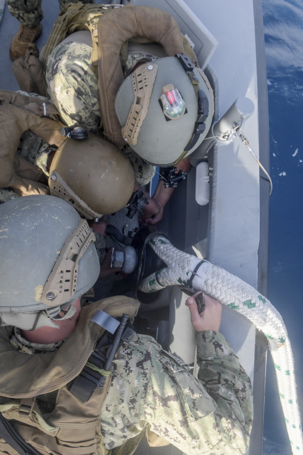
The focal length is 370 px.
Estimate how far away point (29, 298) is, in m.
0.69
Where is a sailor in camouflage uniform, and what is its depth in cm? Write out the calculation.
Location: (85, 94)
Edges: (55, 47), (145, 184)
Apparent size = sqrt((145 - 55)^2 + (184 - 47)^2) = 164 px
True size: about 42.6 cm
Depth = focal length * true size / apparent size = 370 * 42.6 / 164 = 96.1 cm
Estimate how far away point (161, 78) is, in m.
0.86
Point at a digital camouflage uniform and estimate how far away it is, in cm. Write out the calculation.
Location: (175, 396)
Edges: (12, 345), (251, 414)
Apparent size = sqrt((251 - 12)^2 + (414 - 345)^2) = 249 px
True size: about 52.9 cm
Depth = focal length * true size / apparent size = 370 * 52.9 / 249 = 78.6 cm
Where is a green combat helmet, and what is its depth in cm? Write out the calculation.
Location: (165, 109)
Edges: (157, 165), (172, 57)
Apparent size = sqrt((172 - 157)^2 + (165 - 57)^2) = 109 px
True size: about 25.8 cm
Depth = focal length * true size / apparent size = 370 * 25.8 / 109 = 87.6 cm
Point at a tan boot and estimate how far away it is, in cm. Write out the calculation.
Location: (23, 40)
Edges: (9, 56), (38, 23)
Apparent size = sqrt((38 - 9)^2 + (56 - 23)^2) = 44 px
True size: about 15.6 cm
Depth = focal length * true size / apparent size = 370 * 15.6 / 44 = 131.2 cm
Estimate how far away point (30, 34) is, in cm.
133.2
